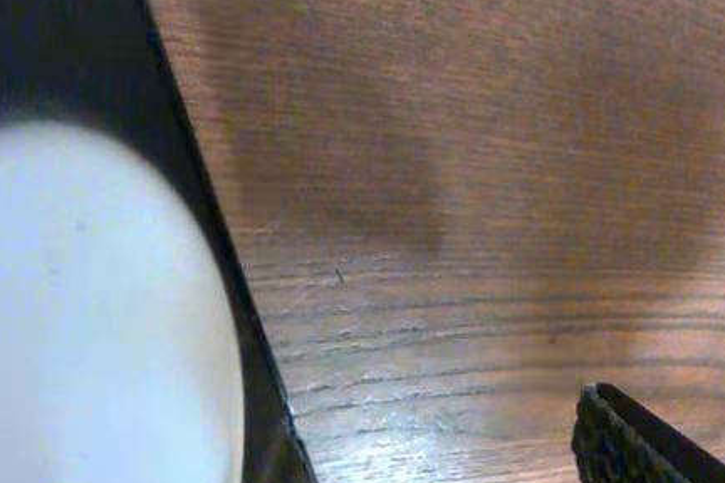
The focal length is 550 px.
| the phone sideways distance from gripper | Left: 5.1 cm |
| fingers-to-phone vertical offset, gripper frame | Up: 1.1 cm |
